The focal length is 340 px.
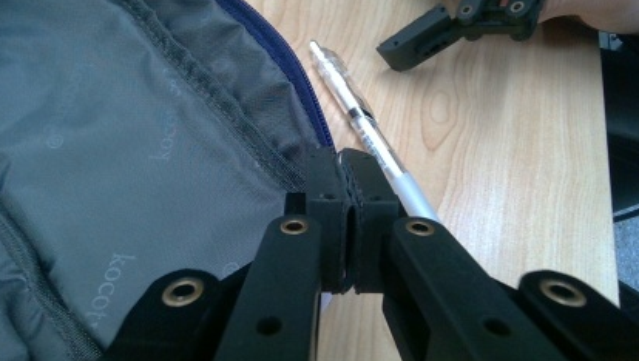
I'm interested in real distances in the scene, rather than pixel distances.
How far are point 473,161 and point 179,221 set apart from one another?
0.150 m

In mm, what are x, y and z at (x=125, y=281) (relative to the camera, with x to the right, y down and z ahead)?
(-74, 38, 126)

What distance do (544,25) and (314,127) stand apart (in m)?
0.196

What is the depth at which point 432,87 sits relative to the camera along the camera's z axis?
0.653 feet

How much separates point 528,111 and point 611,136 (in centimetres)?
6.4

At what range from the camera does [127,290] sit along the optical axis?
0.406 feet

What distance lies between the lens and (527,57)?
22.2 centimetres

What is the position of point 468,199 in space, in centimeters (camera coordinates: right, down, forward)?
(7.5, 1.0, 16.9)

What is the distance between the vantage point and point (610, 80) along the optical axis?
0.753 ft

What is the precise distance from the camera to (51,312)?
11.3 centimetres

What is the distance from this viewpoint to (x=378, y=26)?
8.61 inches

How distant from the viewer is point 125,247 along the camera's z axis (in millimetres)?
134

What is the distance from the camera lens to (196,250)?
0.138 metres

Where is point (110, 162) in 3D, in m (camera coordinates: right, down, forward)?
(-0.098, -0.008, 0.155)

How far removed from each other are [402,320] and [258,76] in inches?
5.58

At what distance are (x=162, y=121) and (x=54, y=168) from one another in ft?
0.167

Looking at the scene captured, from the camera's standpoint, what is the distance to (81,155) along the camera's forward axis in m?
0.154

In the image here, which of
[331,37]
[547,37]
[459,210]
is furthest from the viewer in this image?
[547,37]

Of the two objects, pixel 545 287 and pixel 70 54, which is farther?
pixel 70 54

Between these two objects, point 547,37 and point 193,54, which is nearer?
point 193,54

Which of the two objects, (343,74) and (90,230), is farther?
(343,74)

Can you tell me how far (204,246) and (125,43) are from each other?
12.5cm

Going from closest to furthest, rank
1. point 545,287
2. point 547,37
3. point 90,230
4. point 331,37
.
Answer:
1. point 545,287
2. point 90,230
3. point 331,37
4. point 547,37
